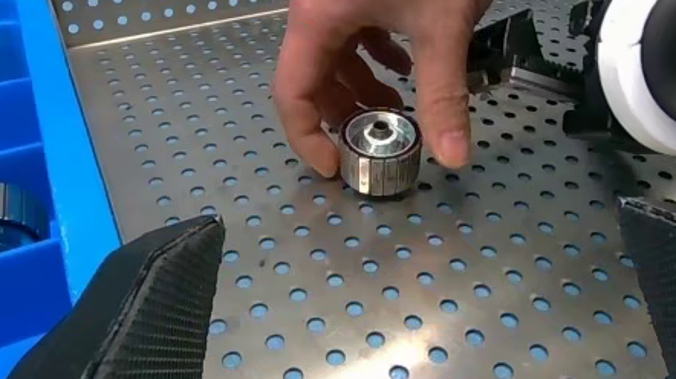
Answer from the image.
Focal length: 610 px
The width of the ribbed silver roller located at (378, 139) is 3.5 cm.
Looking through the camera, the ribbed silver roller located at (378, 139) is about 27.3 cm away.
